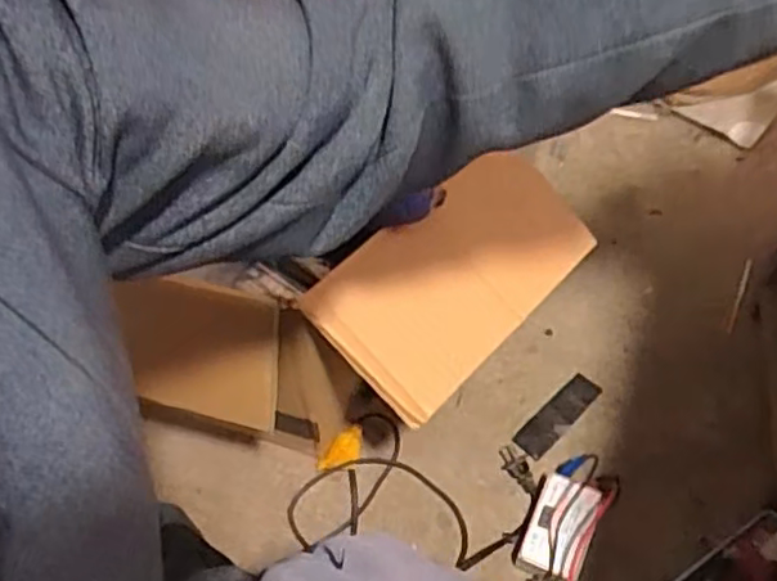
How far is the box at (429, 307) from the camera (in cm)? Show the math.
Edges: (352, 369), (547, 180)
True span ≈ 22.2 cm
Span in pixels = sqrt((547 - 352)^2 + (369 - 180)^2) = 272 px
Focal length ≈ 800 px
Depth = focal length * true span / span in pixels = 800 * 22.2 / 272 = 65.3 cm
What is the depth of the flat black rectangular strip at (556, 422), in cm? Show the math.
Edges: (521, 450), (592, 381)
True span ≈ 10.7 cm
Span in pixels = sqrt((592 - 521)^2 + (450 - 381)^2) = 99 px
Depth = focal length * true span / span in pixels = 800 * 10.7 / 99 = 86.5 cm
